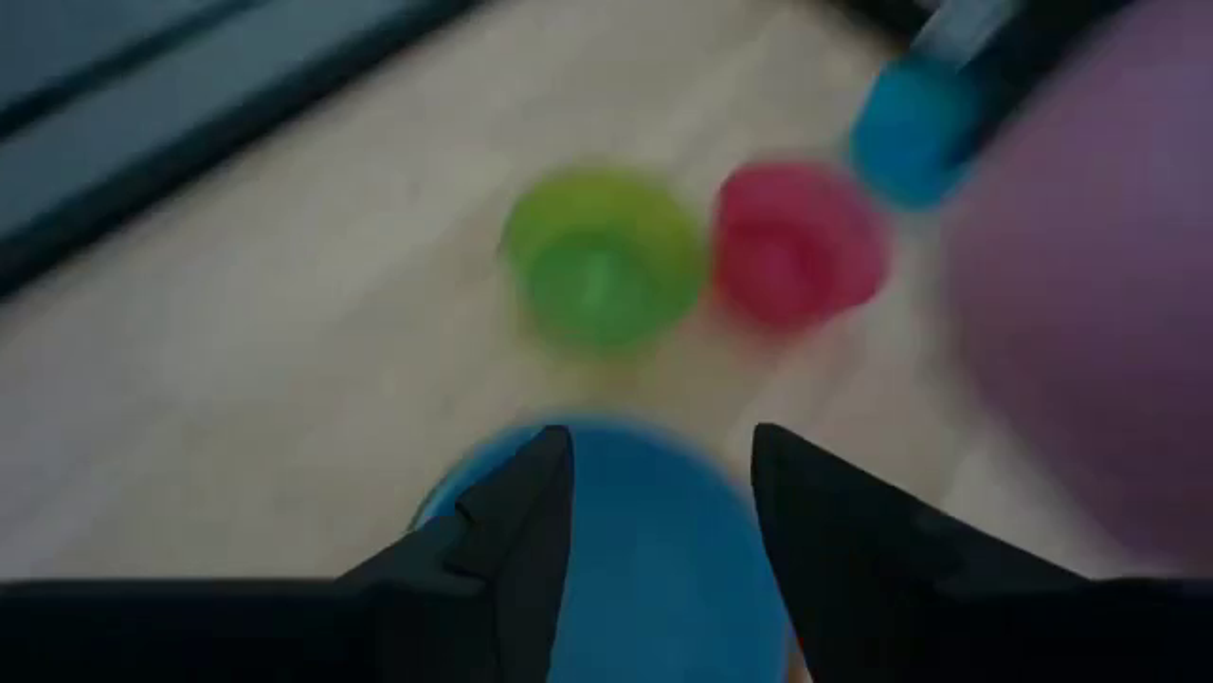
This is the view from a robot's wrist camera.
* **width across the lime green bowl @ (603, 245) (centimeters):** 11.5
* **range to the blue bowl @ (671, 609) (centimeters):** 29.0
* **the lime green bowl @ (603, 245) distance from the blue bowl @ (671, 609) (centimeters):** 22.8
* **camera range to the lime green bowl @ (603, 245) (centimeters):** 40.8
